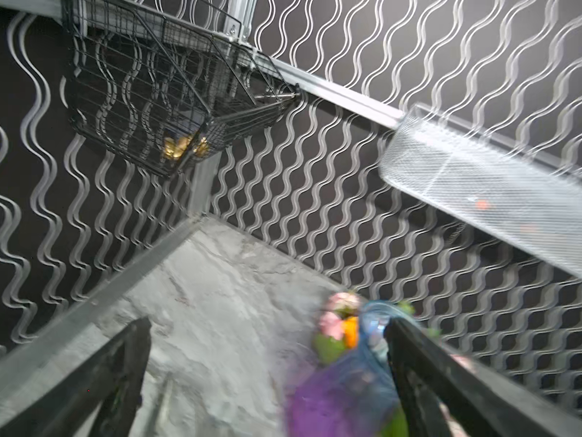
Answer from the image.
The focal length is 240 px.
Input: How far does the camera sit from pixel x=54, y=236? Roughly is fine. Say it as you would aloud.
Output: Three hundred four millimetres
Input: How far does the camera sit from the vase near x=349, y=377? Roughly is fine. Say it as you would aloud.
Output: Two hundred eighty-nine millimetres
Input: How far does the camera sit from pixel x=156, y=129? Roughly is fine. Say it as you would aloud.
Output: Four hundred five millimetres
